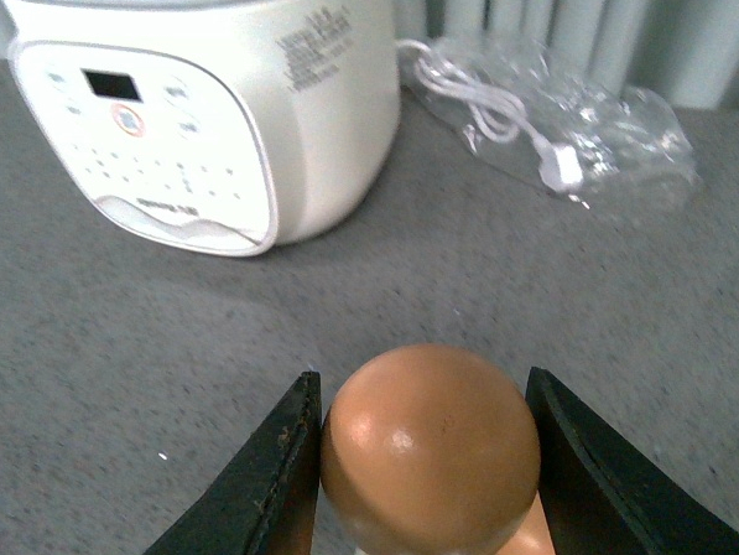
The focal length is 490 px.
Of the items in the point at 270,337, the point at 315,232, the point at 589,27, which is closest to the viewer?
the point at 270,337

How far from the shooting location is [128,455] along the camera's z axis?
0.257 m

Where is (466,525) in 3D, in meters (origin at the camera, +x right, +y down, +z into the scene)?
(0.015, 0.040, 0.078)

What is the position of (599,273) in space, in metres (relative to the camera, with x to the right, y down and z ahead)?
(0.150, -0.003, 0.319)

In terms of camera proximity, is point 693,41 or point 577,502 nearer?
point 577,502

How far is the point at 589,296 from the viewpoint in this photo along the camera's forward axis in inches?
12.09

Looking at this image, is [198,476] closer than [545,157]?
Yes

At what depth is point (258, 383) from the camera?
281 millimetres

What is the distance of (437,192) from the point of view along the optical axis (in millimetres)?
387

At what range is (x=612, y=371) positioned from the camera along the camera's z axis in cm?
27.1

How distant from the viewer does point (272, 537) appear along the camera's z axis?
6.8 centimetres

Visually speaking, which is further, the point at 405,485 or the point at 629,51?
the point at 629,51

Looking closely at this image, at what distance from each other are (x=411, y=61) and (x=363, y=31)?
0.203 meters

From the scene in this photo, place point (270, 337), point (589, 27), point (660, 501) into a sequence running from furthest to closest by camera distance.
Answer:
point (589, 27) → point (270, 337) → point (660, 501)

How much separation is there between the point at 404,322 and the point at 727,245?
22.7 cm

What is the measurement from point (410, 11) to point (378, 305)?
29.9 cm

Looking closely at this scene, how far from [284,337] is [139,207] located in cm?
12.5

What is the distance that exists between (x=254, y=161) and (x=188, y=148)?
3.7 centimetres

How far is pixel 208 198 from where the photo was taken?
28.7 centimetres

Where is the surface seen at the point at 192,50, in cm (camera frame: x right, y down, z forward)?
(-8.1, -10.4, 22.4)

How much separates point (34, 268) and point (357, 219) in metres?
0.241

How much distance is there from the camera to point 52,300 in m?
0.337

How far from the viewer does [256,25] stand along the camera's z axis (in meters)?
0.226
